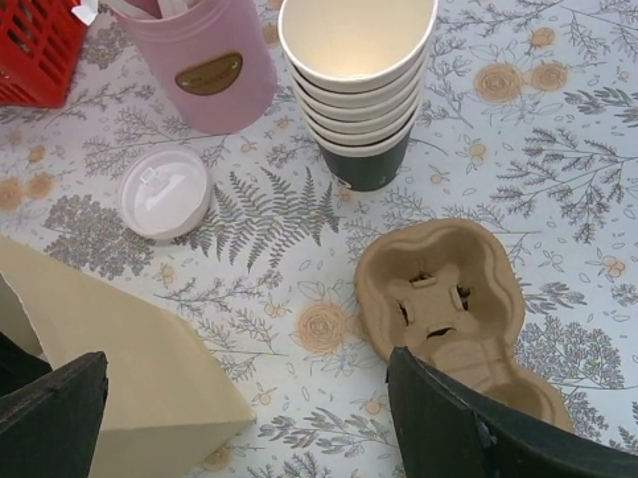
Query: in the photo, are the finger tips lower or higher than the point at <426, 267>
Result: lower
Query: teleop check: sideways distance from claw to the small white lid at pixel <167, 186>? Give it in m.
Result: left by 0.081
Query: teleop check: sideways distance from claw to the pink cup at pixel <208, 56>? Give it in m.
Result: left by 0.034
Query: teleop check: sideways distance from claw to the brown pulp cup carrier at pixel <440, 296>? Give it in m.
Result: right by 0.146
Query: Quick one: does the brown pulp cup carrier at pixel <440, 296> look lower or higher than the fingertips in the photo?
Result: higher
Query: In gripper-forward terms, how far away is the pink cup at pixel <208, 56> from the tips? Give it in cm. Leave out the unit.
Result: 32.1
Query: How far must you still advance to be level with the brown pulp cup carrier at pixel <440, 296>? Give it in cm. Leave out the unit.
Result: 17.7
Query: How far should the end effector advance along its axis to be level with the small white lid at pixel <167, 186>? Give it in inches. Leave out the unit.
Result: 12.6
